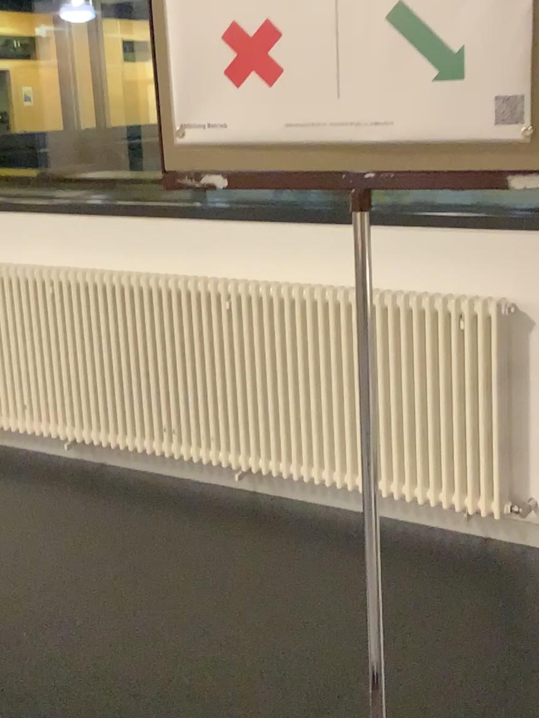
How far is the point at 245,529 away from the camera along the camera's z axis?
363cm

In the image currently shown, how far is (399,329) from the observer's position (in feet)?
11.0

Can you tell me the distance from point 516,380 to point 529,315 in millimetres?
228

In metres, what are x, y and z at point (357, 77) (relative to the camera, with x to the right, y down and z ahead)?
(0.10, -0.31, 1.06)

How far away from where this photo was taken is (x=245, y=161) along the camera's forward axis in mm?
1147

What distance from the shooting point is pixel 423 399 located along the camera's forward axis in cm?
338

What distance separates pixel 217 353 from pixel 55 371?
0.85 meters

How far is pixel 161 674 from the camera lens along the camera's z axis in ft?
8.98

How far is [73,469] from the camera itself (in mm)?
4219

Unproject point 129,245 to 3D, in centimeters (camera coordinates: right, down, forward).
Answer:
(-56, -45, 396)

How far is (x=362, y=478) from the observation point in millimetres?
3373

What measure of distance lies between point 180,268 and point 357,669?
66.4 inches

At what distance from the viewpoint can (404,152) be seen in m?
1.07

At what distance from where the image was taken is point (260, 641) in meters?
2.87

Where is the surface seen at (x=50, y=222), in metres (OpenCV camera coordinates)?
(-0.92, -0.58, 4.18)
